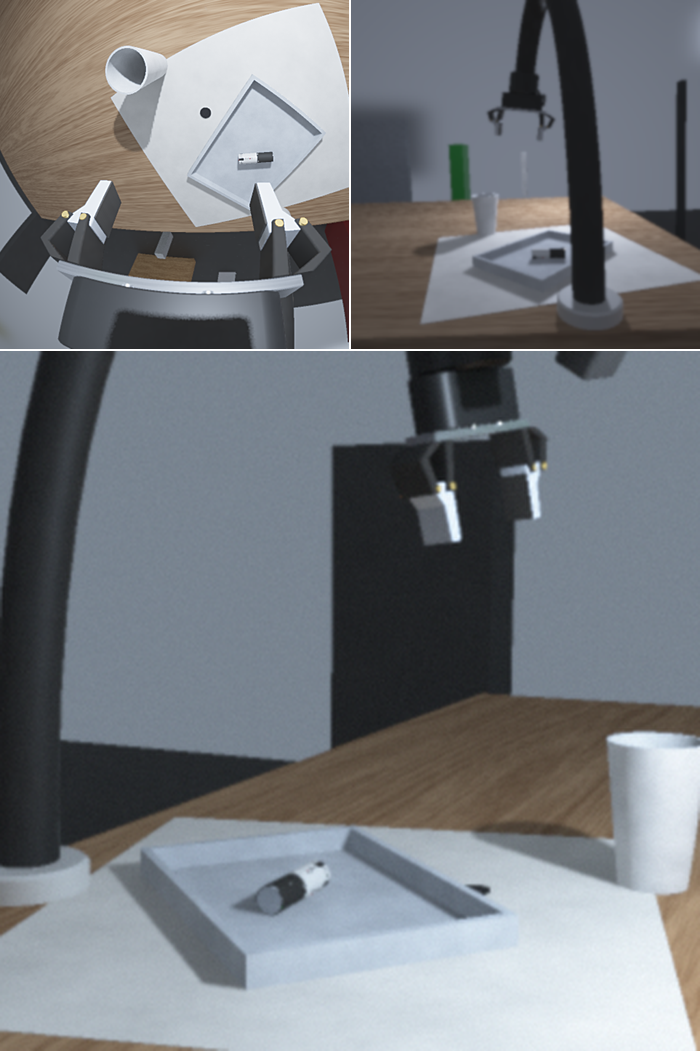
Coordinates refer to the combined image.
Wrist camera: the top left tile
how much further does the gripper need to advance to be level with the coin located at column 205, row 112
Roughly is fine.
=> 26 cm.
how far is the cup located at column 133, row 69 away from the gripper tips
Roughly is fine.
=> 28 cm.
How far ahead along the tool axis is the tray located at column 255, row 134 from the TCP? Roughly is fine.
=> 24 cm.
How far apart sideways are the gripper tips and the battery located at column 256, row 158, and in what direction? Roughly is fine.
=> Right 12 cm.
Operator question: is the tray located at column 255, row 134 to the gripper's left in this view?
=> No.
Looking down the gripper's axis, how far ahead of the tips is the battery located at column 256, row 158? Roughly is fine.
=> 21 cm.
